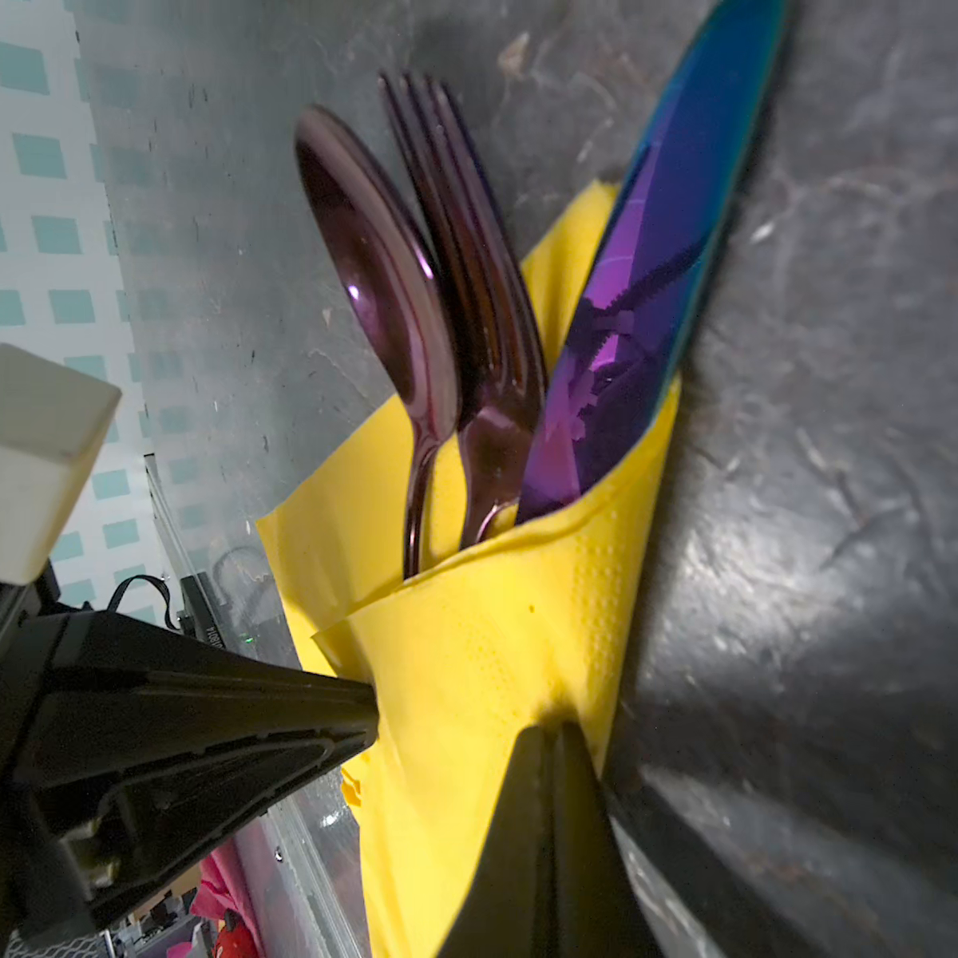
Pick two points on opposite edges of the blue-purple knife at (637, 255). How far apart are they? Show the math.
Actual size: about 1.3 cm
Opposite edges: (601, 242), (703, 279)
Apparent size = sqrt((703 - 601)^2 + (279 - 242)^2) = 109 px
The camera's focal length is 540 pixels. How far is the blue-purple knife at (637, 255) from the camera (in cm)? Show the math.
Distance = focal length * actual size / apparent size = 540 * 1.3 / 109 = 6.4 cm
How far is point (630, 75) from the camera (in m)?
0.064
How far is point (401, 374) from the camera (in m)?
0.102
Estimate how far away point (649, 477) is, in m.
0.069
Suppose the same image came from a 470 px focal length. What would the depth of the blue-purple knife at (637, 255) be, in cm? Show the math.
Distance = focal length * actual size / apparent size = 470 * 1.3 / 109 = 5.6 cm
